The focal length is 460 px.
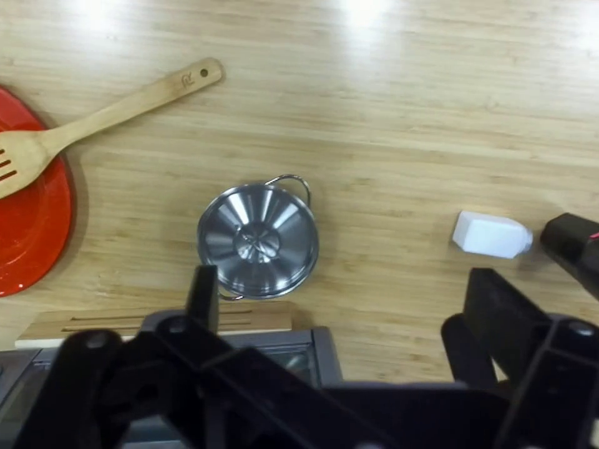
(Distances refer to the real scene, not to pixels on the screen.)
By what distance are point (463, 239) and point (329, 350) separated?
18.5 centimetres

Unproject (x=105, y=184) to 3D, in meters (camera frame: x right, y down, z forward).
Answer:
(-0.211, -0.044, 0.481)

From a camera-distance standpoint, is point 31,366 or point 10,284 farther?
point 10,284

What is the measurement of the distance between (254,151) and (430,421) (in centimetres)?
41.0

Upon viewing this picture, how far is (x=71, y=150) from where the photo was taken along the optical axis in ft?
1.534

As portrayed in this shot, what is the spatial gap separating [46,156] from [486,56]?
0.441m

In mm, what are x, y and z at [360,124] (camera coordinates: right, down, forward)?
(61, -101, 471)

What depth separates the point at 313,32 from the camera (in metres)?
0.440

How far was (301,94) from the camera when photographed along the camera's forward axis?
45.9 centimetres

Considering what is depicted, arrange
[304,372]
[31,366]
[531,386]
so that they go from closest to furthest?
1. [531,386]
2. [304,372]
3. [31,366]

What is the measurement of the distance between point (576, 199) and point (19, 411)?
22.96 inches

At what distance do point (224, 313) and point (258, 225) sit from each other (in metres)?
0.129

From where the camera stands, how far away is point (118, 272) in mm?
515

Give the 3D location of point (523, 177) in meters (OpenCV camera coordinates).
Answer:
(0.230, -0.049, 0.495)

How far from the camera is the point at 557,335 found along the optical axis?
119 millimetres

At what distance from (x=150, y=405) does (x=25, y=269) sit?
1.529 ft

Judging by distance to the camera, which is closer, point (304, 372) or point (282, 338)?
point (304, 372)

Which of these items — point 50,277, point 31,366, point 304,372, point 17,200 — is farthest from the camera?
point 50,277

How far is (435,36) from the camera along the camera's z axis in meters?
0.446

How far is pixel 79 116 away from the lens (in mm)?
455

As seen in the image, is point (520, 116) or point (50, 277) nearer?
point (520, 116)

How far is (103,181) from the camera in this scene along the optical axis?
0.480 m

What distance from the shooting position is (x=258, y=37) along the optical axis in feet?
1.441
